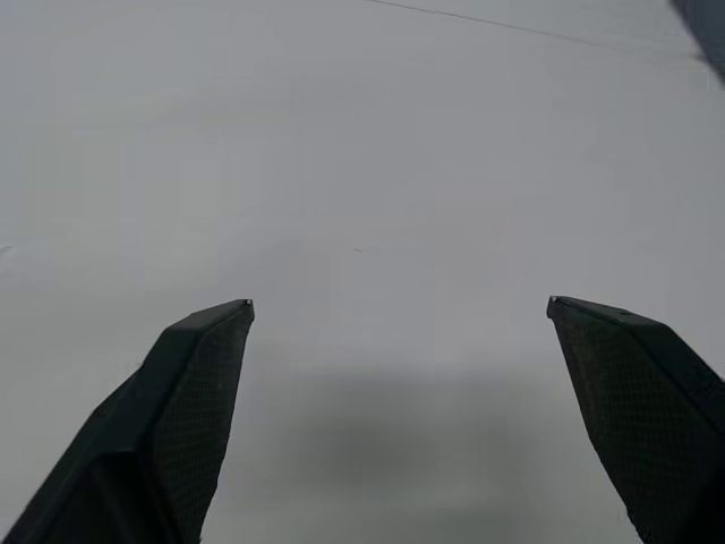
[INFO] viewer distance to point [658, 518]: 0.065 meters.
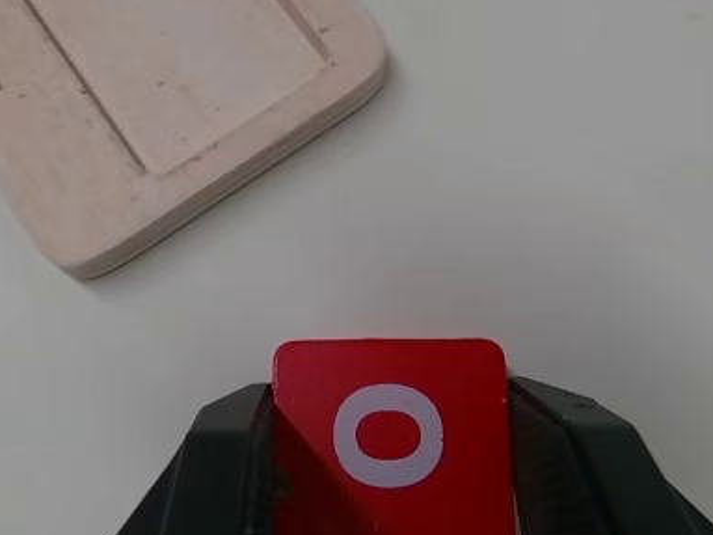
[INFO] viewer distance to point [278, 64]: 0.124 meters.
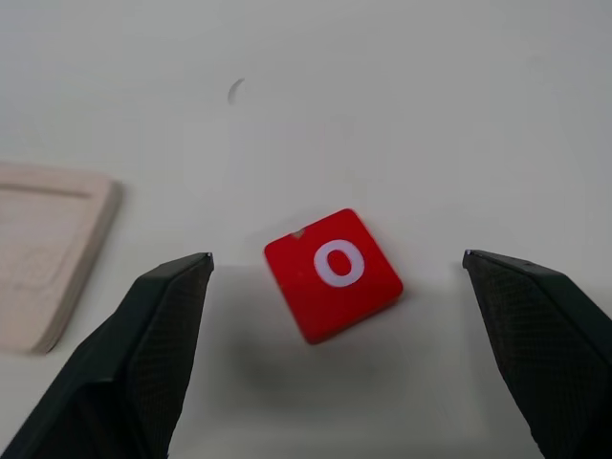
[INFO] viewer distance to point [254, 338]: 0.106 meters.
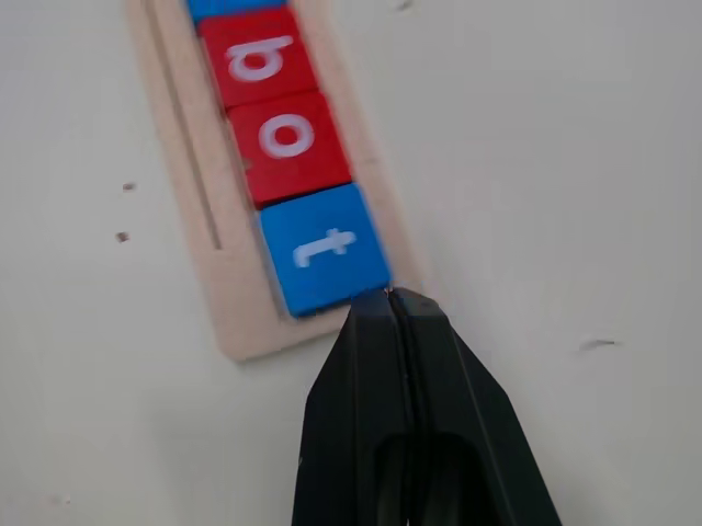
[INFO] viewer distance to point [200, 466]: 0.118 meters.
